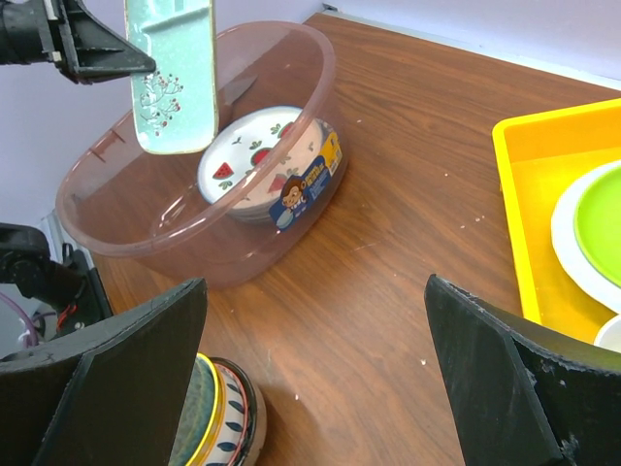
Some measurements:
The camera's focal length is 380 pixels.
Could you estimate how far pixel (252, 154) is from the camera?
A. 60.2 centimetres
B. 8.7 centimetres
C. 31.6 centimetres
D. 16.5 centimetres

A.

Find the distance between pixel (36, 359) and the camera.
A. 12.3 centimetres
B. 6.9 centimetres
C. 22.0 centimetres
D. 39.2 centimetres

B.

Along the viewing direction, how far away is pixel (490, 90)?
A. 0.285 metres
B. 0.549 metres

B.

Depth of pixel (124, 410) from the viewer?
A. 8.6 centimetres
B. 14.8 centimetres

A.

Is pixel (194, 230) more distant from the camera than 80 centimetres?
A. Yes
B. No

B.

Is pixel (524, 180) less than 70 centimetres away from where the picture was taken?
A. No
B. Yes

B.

